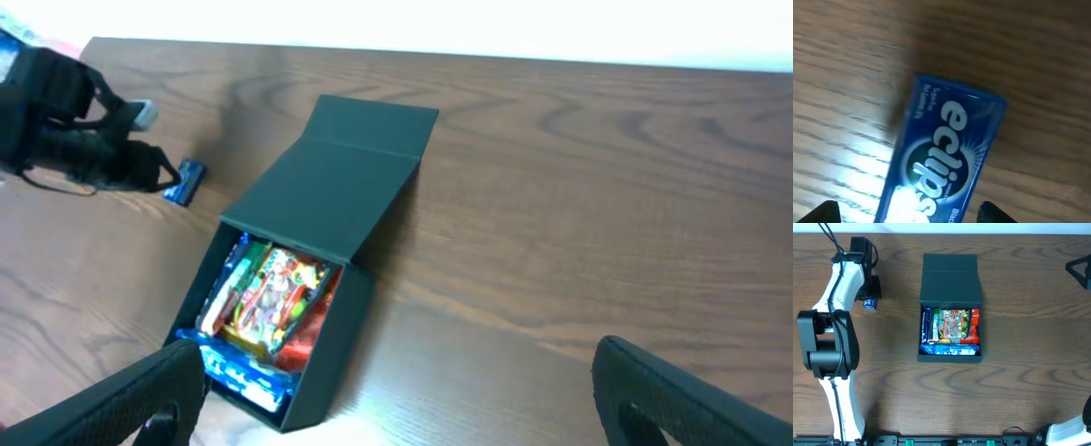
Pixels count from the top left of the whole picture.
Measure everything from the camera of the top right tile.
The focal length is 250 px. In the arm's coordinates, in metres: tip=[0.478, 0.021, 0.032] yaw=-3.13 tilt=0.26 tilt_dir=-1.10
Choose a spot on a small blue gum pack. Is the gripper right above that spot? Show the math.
Small blue gum pack: at (942, 164)
Where the gripper would land: (908, 193)
Offset right in the image ≈ 0.014 m
Offset up in the image ≈ 0.015 m
Image right, in the arm's axes = (cos(yaw), sin(yaw)) = (cos(-3.13), sin(-3.13)) = (-1.000, -0.012)
Image up, in the arm's axes = (-sin(yaw), cos(yaw)) = (0.012, -1.000)
Move = offset right × image right + offset up × image up = 0.014 × (-1.000, -0.012) + 0.015 × (0.012, -1.000) = (-0.014, -0.015) m
New position = tip + move = (0.478, 0.021) + (-0.014, -0.015) = (0.464, 0.006) m
Length of the move = √((-0.014)² + (-0.015)²) = 0.021 m
Lined up (within 0.02 m)? 0.021 ≥ 0.02, so no
